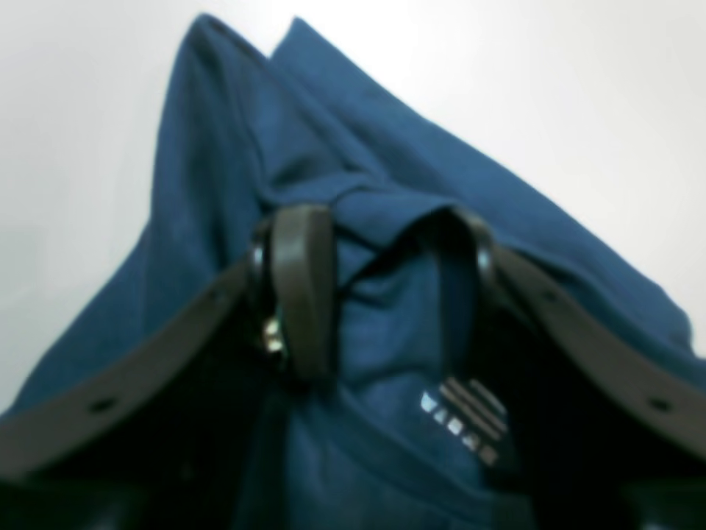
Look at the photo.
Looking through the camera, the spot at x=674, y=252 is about 165mm away.
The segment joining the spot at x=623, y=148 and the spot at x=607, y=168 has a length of 11mm.
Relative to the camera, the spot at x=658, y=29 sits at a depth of 154mm.
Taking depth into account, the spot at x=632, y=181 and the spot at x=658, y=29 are 62mm apart.
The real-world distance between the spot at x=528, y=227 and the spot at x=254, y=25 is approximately 124mm.
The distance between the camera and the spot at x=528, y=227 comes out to 141mm.
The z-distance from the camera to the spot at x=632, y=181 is 161mm.
